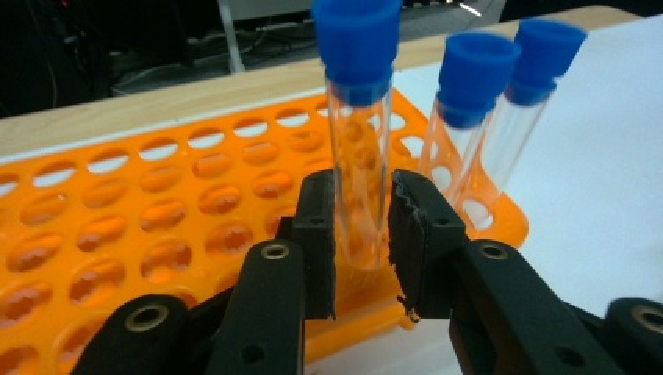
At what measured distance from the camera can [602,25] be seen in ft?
1.403

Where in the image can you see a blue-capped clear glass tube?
[357, 141]

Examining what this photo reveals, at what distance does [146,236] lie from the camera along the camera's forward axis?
12.7 centimetres

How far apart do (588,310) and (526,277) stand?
0.421ft

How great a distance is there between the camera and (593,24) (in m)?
0.432

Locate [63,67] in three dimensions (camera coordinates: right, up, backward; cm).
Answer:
(-86.0, 38.6, -108.2)

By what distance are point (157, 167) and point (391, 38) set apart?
0.130 m

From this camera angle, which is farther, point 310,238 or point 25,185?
point 25,185

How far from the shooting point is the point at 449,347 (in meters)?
0.142

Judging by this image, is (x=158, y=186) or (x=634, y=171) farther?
(x=634, y=171)

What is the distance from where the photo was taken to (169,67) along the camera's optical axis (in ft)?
5.451

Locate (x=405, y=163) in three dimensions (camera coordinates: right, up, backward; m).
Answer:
(0.034, 0.011, -0.154)

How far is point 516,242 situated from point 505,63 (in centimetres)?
7.9

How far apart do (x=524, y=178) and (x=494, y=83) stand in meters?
0.163

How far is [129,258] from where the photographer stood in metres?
0.121

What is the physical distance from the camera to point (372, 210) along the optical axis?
0.275 ft

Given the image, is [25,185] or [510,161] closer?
[510,161]

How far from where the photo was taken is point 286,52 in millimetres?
1734
